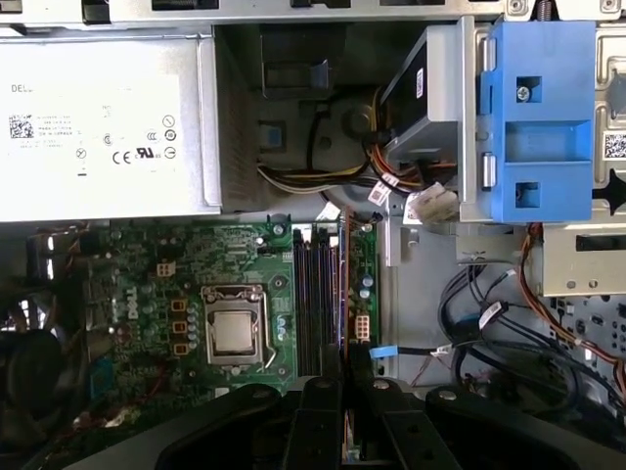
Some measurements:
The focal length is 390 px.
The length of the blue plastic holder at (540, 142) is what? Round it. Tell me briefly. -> It comes to about 8 centimeters.
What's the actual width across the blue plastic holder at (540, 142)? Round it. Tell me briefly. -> About 4 centimeters.
